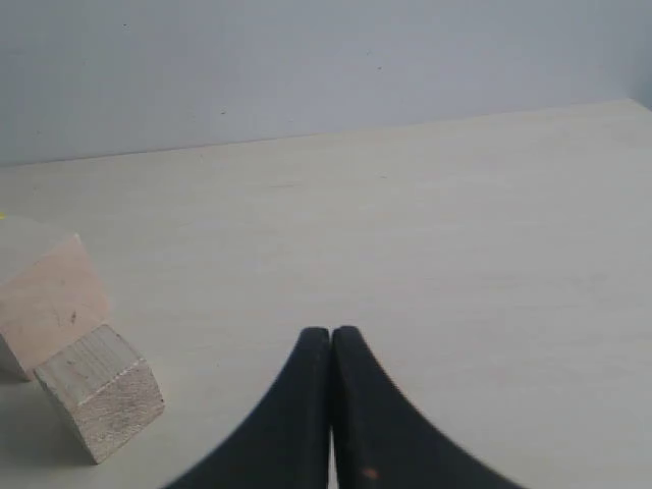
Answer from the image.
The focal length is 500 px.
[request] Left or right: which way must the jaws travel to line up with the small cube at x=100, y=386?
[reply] Left.
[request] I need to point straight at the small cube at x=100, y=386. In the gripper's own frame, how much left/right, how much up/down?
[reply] Left by 0.130 m and down by 0.117 m.
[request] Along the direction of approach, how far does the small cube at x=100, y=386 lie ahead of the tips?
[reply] 0.144 m.
